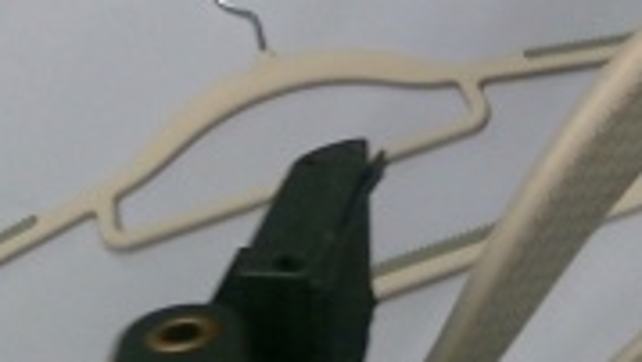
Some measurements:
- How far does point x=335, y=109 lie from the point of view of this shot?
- Around 12.6 inches
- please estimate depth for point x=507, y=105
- Around 11.9 inches
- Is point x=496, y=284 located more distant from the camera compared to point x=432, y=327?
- No
